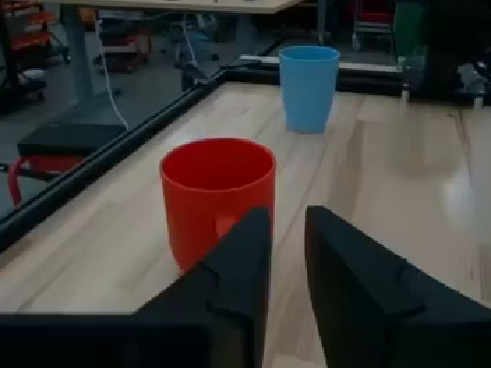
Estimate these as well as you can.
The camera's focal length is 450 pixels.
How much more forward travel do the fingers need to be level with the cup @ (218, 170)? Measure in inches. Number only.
10.0

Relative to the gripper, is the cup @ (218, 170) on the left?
Yes

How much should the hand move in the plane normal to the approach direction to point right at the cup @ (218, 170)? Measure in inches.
1.6 to the left and 3.4 down

